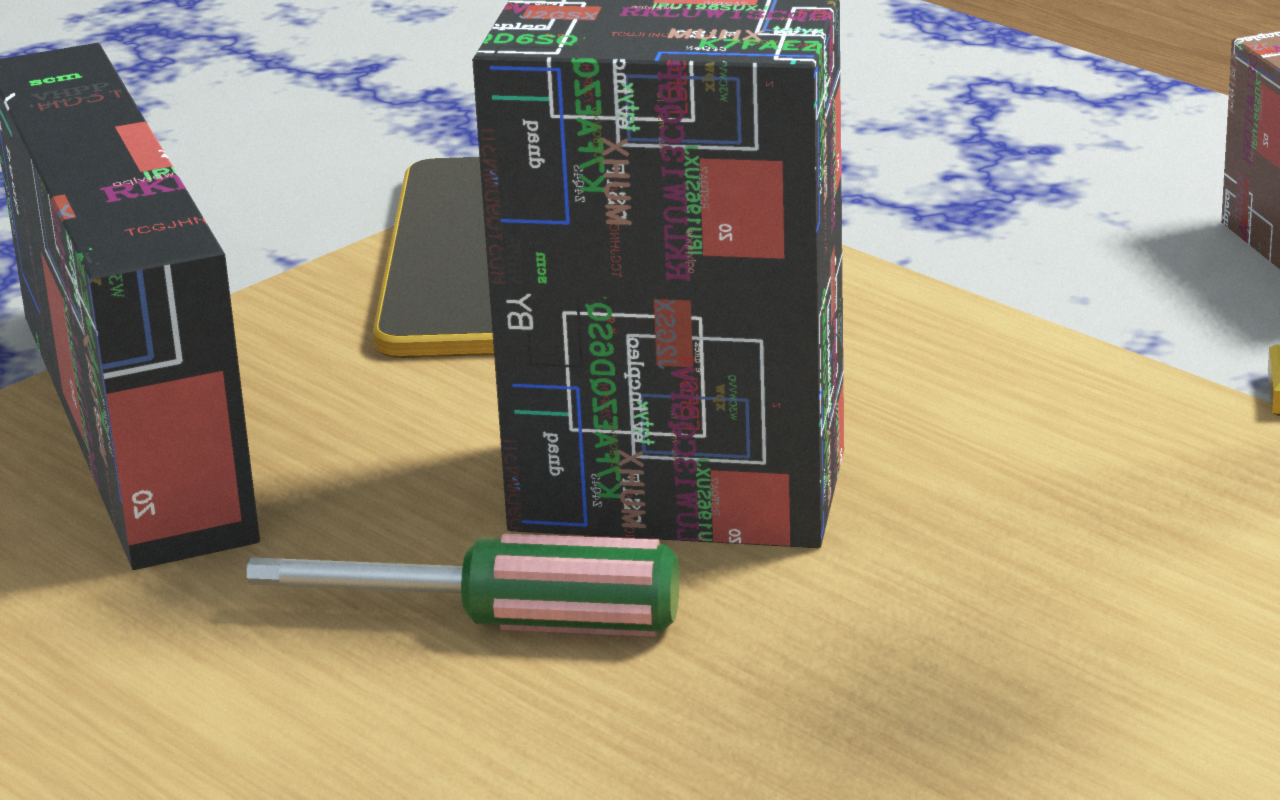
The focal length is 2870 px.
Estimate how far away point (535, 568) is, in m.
0.798
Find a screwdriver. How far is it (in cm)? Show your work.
Pixel: (521, 582)
Edge pixels: (246, 569), (678, 589)
Apparent size = sqrt((678 - 246)^2 + (589 - 569)^2) = 432 px
Real size ≈ 12.5 cm
Distance from the camera = focal length * real size / apparent size = 2870 * 12.5 / 432 = 83.0 cm
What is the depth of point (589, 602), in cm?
79.7
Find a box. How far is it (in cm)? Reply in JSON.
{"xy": [126, 307], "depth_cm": 81.4}
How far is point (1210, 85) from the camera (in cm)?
281.6
